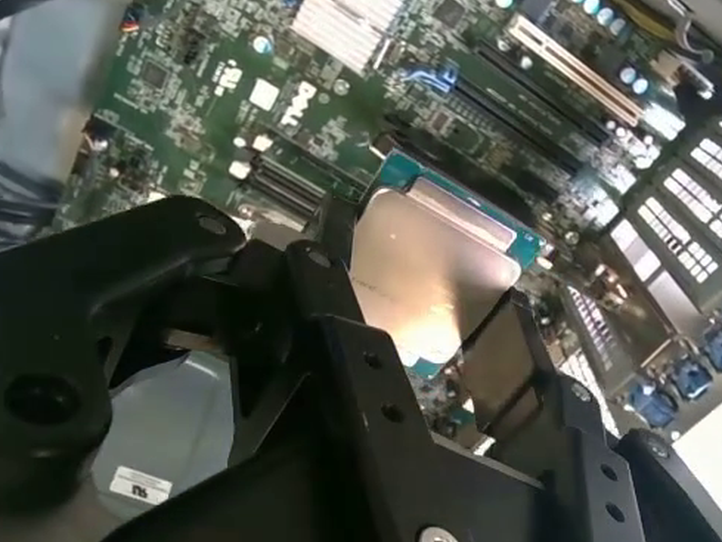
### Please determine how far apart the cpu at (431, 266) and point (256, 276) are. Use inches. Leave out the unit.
1.9

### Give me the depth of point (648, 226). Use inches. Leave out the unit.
12.4

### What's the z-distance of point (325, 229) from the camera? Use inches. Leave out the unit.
5.1

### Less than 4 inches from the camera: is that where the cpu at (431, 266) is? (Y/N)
N

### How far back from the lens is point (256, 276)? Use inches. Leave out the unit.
4.4

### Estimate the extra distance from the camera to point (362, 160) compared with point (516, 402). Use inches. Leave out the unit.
8.4

